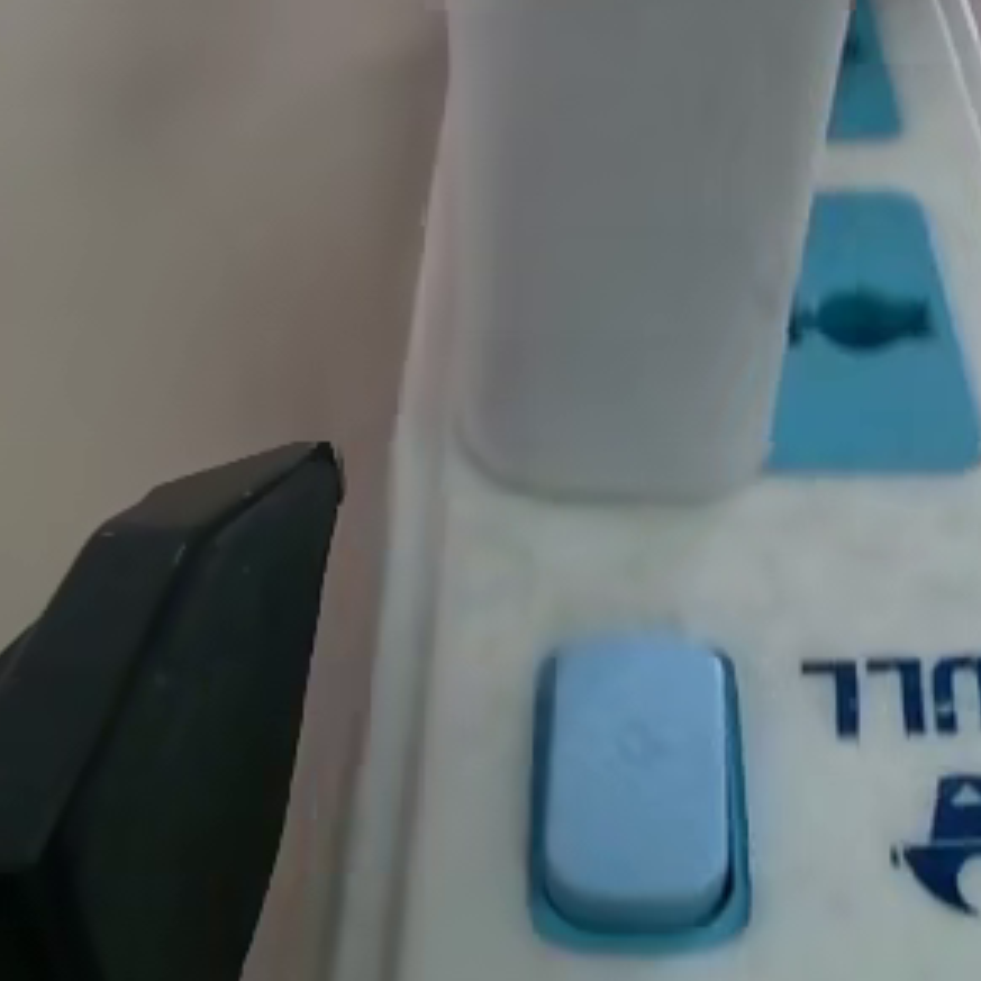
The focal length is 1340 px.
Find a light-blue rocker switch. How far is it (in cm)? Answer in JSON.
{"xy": [635, 787], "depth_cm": 8.2}
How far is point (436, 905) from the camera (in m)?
0.079
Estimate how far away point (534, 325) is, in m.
0.091
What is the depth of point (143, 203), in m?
0.169
